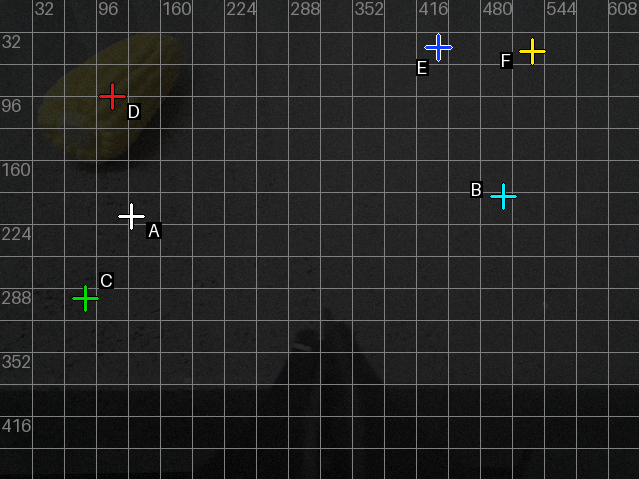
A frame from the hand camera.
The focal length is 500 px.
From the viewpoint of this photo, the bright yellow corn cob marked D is 0.273 m away.
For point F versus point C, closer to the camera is point C.
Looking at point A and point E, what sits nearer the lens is point A.
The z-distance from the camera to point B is 0.249 m.
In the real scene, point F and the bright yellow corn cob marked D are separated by 0.336 m, point to point.
